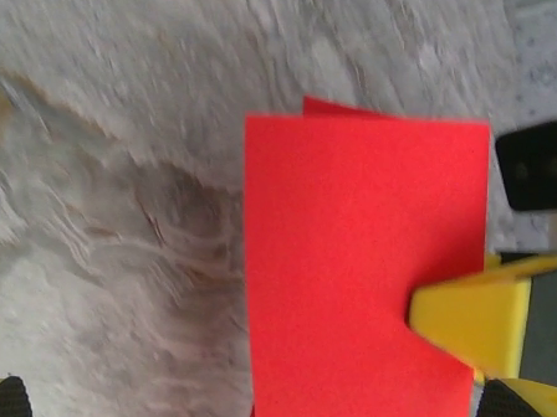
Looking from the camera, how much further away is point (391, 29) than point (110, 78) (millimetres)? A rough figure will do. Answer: 210
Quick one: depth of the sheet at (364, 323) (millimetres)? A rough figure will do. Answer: 175
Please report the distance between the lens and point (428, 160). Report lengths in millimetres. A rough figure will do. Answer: 182
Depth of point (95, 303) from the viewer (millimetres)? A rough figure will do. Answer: 173
